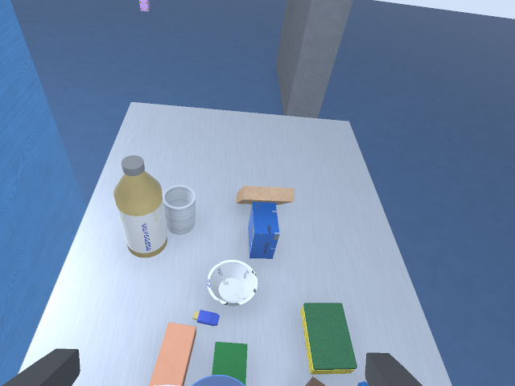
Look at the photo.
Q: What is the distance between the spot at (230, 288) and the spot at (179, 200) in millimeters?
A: 192 millimetres
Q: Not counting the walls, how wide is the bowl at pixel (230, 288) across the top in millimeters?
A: 74 millimetres
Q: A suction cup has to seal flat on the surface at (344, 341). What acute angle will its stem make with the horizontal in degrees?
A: 90°
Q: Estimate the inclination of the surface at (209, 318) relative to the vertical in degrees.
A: 89°
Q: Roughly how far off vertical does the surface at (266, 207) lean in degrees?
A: 90°
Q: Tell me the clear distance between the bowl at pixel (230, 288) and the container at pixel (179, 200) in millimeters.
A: 100 millimetres
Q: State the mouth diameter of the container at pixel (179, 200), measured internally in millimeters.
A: 49 millimetres
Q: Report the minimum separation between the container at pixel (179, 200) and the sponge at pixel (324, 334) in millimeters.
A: 246 millimetres
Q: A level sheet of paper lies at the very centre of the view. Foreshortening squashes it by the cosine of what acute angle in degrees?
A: 44°
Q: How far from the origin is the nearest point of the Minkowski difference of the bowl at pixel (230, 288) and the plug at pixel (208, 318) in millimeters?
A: 17 millimetres
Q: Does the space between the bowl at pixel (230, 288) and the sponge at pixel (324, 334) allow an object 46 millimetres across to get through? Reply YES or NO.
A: YES
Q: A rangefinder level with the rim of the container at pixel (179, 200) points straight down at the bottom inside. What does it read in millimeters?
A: 74 millimetres
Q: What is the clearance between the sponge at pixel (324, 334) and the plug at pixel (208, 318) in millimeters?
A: 133 millimetres
